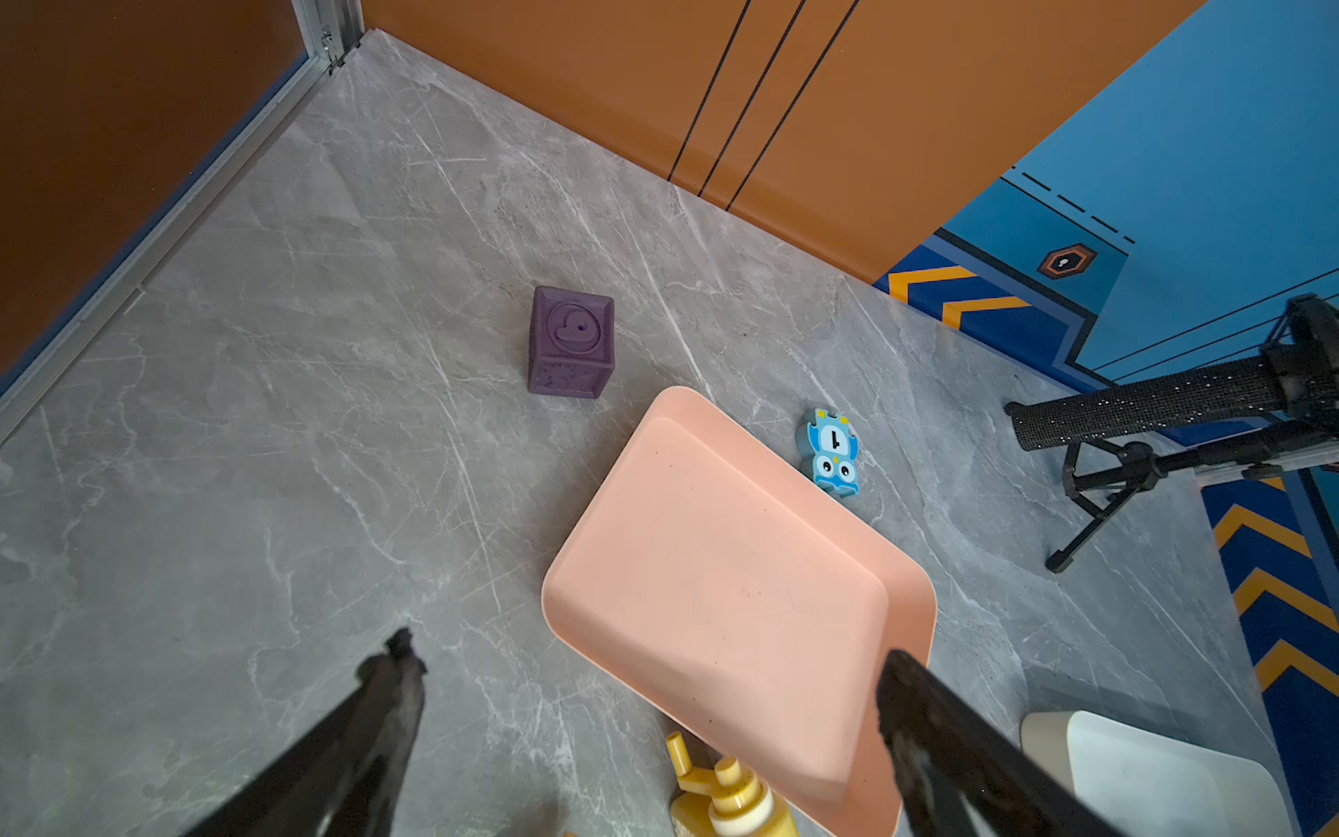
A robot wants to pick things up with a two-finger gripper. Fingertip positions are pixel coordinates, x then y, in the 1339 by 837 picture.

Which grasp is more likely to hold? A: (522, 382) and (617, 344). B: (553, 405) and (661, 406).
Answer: A

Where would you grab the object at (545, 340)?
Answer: [[524, 306], [614, 389]]

